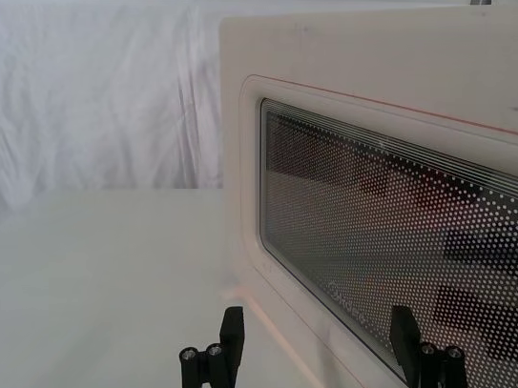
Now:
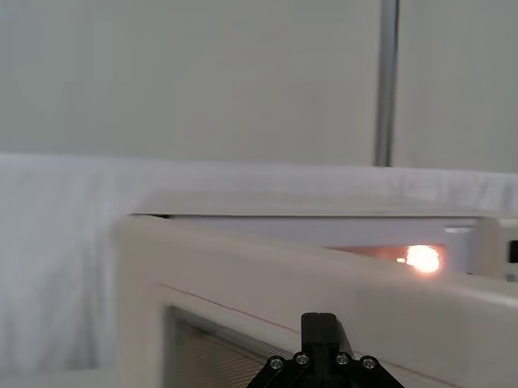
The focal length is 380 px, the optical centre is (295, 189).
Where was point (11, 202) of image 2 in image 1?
[113, 39]
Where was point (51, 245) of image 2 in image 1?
[151, 81]
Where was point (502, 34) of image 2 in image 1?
out of view
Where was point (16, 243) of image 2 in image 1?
[122, 78]
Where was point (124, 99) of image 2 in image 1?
out of view
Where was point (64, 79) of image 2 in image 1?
out of view
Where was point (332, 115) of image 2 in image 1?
out of view
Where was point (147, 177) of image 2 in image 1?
[231, 14]
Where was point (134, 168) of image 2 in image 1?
[218, 4]
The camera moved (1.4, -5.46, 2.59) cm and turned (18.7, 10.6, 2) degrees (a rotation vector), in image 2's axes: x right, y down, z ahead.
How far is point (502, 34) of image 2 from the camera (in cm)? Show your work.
In image 1: out of view, so can't triangulate
Depth: about 100.6 cm
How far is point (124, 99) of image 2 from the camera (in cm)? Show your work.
In image 1: out of view, so can't triangulate
Depth: about 77.4 cm
